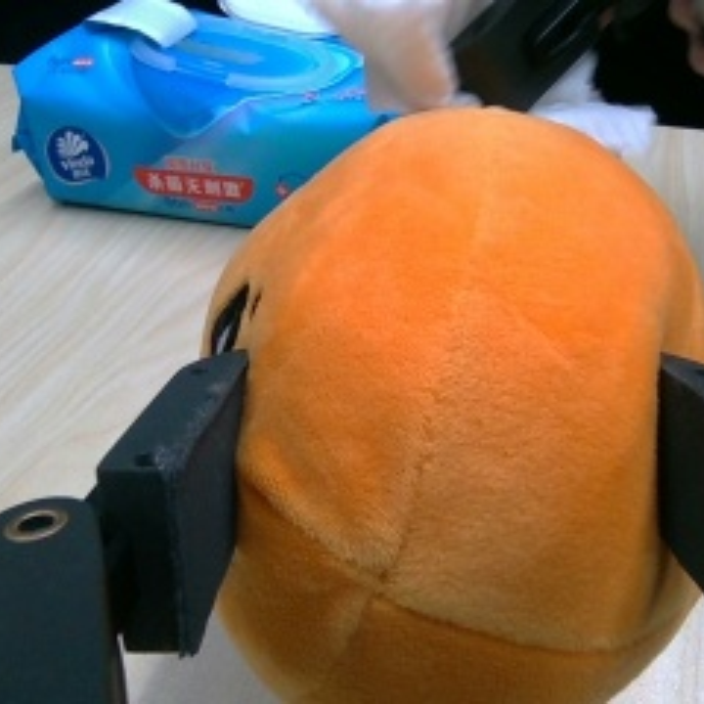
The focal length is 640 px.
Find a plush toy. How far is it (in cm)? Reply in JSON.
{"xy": [459, 297], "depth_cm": 7.5}
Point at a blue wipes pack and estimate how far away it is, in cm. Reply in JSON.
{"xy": [192, 110], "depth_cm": 28.2}
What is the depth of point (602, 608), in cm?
7.5
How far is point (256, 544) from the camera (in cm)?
8.0
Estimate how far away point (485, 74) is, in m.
0.145
